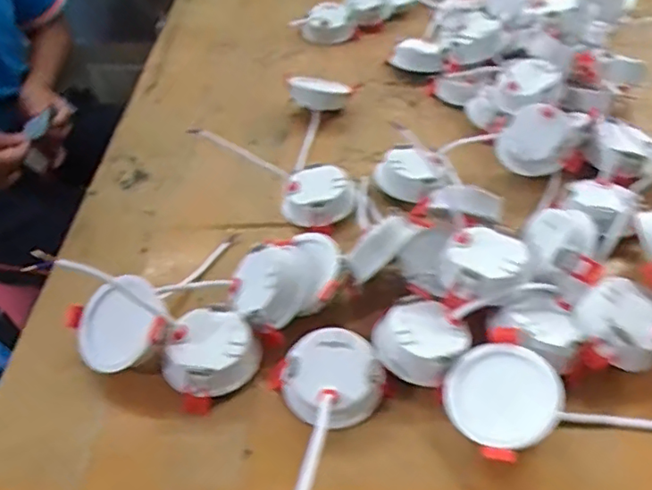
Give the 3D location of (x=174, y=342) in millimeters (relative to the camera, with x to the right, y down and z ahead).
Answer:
(-114, 73, 437)

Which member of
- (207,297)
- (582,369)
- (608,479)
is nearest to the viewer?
(608,479)

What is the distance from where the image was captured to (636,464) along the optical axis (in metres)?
0.387

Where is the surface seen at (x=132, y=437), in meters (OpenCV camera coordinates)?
(-0.137, 0.136, 0.411)

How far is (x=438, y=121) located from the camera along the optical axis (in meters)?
0.687

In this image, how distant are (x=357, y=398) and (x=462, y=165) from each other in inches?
11.15

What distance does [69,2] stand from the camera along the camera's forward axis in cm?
91.5

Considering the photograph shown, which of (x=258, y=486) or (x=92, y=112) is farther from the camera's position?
(x=92, y=112)

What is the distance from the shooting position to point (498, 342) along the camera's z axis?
1.359 feet

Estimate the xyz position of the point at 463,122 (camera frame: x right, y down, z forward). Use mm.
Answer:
(165, -146, 697)

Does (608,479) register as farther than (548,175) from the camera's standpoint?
No

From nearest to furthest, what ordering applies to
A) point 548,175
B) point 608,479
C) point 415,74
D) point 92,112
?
point 608,479, point 548,175, point 415,74, point 92,112

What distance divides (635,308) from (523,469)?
14.8 centimetres

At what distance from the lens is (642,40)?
0.780 meters

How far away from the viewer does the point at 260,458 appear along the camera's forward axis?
0.398m

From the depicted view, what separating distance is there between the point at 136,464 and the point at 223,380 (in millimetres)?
80

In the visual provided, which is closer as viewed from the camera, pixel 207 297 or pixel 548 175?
pixel 207 297

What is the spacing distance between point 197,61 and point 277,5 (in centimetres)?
20.1

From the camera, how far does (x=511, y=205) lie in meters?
0.576

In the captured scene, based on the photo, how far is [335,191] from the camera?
54.4cm

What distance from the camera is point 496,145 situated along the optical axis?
0.592m

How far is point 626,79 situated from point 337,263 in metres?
0.408

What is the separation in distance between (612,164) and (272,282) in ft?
1.153
